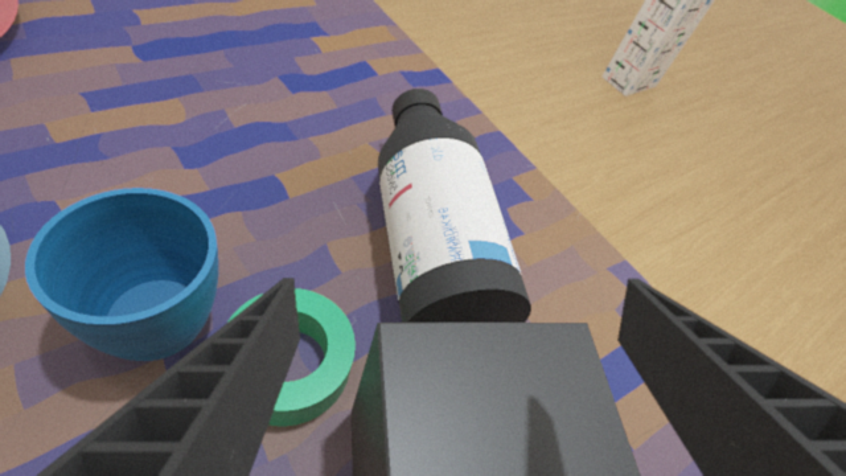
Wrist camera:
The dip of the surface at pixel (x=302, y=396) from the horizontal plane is 0°.
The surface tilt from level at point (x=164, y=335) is 83°.
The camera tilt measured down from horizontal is 50°.
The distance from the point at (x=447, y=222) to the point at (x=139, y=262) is 137 mm.
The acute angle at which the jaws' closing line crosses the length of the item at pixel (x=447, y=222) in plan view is 81°.
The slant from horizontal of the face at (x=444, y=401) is 0°.
